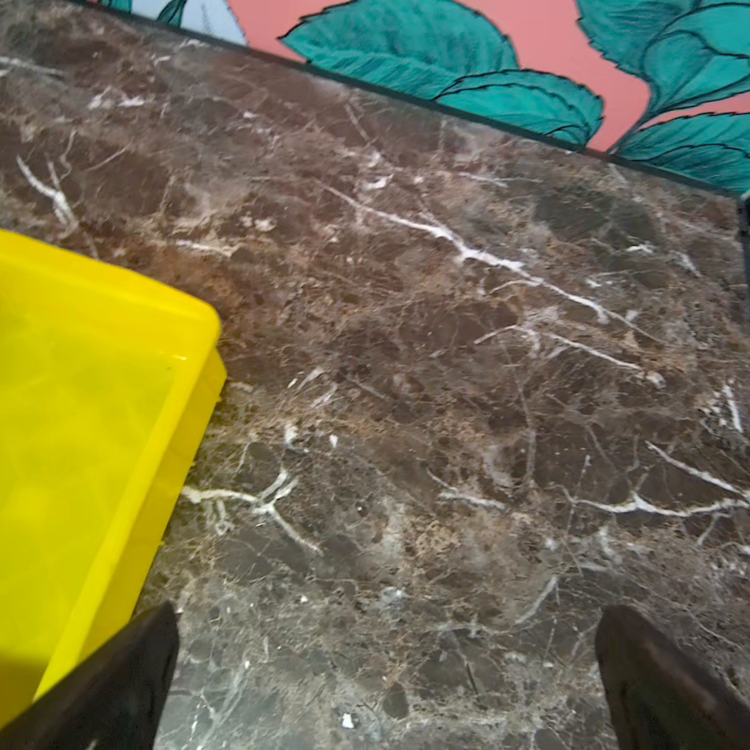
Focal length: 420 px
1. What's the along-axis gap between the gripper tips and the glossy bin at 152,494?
0.101 m
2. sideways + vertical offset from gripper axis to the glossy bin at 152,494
0.117 m left; 0.053 m down
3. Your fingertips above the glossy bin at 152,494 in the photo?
no
